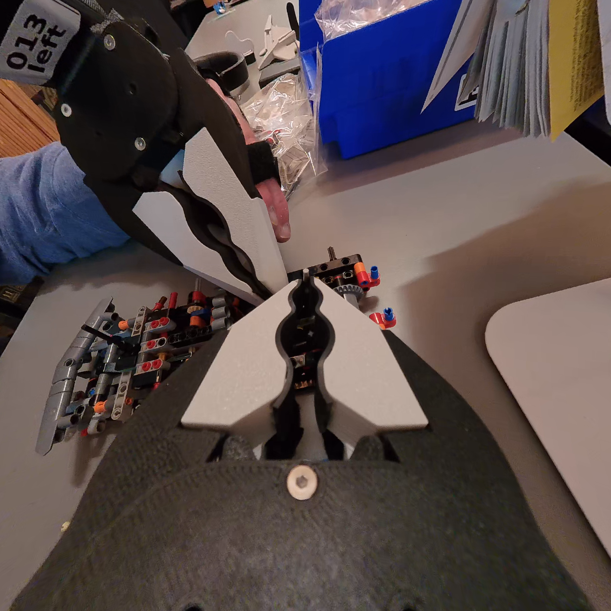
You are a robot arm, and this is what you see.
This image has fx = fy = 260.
The spot at column 68, row 88 sits 0.128 metres from the camera.
Along the camera's viewing axis, the spot at column 587, row 303 is 0.149 metres out.
The distance from the spot at column 468, row 165 to the spot at column 345, row 73 is 0.136 metres.
Between the spot at column 558, row 281 and the spot at column 345, row 73, the one that lies farther from the camera is the spot at column 345, row 73.
